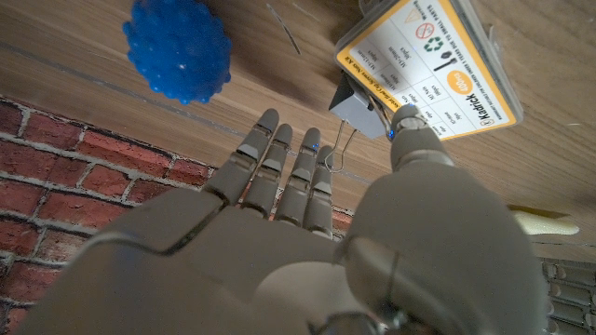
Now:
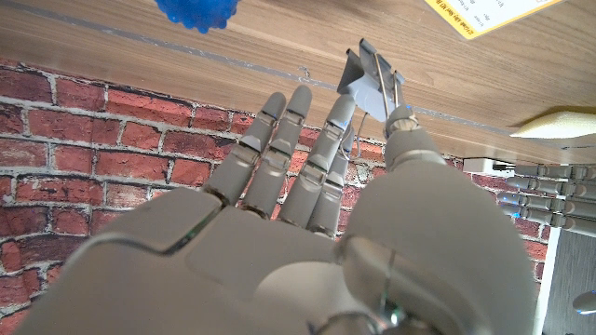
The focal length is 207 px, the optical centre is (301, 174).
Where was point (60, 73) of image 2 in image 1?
[38, 108]
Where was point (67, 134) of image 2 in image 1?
[20, 169]
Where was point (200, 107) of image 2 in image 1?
[180, 160]
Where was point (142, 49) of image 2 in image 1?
[130, 102]
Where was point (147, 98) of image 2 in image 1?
[126, 144]
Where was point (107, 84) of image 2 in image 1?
[87, 125]
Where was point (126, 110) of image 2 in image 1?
[98, 152]
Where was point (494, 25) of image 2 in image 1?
[452, 135]
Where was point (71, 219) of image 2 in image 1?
out of view
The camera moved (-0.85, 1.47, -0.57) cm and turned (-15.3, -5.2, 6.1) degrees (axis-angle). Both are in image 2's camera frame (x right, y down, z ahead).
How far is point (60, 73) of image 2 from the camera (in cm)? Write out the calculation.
In image 1: (38, 108)
Lens distortion: small, but non-square pixels can throw off triangulation
Depth ≈ 45.4 cm
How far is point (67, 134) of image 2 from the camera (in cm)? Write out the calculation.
In image 1: (20, 169)
Lens distortion: small
With the camera's turn undone = (20, 169) rotated by (15.3, 5.2, -6.1) degrees = (61, 143)
Shift in y = 143 - 134 = 9 px, too small to triangulate
Depth ≈ 48.5 cm
